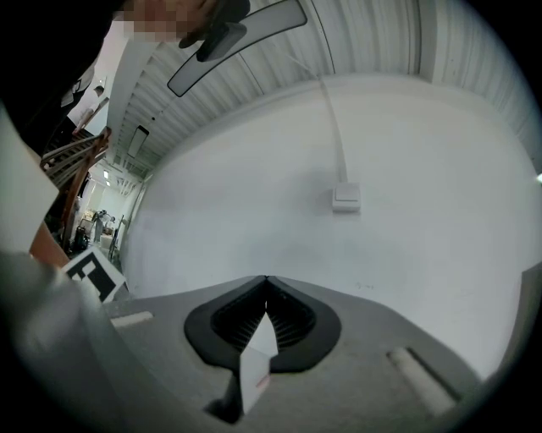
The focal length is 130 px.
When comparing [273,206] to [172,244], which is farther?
[172,244]

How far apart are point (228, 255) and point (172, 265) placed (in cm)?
51.6

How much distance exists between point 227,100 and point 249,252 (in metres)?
1.575

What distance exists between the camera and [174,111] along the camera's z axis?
46.00 inches

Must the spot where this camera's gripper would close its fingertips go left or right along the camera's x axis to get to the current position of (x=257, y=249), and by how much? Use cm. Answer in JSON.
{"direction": "left", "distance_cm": 4.0}

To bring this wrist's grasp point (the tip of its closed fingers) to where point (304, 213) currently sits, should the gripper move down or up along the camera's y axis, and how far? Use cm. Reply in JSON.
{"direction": "up", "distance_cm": 5.8}

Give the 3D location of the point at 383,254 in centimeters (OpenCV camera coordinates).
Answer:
(32.1, 11.4, 28.3)

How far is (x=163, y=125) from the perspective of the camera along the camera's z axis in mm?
1374

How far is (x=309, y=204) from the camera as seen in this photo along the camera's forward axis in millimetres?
435

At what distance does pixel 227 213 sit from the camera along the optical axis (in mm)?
595

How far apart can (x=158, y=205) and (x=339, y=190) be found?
64.55 inches

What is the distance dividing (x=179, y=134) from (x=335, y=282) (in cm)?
251.9

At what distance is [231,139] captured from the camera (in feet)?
2.789

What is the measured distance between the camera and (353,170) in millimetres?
398

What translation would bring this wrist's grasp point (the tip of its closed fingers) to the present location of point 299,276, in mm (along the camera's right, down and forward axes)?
(99, 138, 264)

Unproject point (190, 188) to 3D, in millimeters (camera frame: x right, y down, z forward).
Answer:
(-595, -202, 871)

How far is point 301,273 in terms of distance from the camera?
37.2cm

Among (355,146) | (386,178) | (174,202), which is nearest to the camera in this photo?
(386,178)

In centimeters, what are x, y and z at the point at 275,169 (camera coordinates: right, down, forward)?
(2.7, -20.4, 55.6)

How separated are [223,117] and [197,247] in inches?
52.50

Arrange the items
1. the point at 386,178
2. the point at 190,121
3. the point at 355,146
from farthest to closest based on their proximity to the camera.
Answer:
the point at 190,121
the point at 355,146
the point at 386,178

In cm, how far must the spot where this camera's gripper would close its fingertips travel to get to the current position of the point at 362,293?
35.5

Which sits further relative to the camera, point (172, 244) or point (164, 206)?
point (164, 206)

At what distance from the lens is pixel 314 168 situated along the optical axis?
18.54 inches

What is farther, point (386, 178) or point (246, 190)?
point (246, 190)

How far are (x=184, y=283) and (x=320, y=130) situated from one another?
106.2cm

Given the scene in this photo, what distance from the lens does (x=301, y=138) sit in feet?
1.819
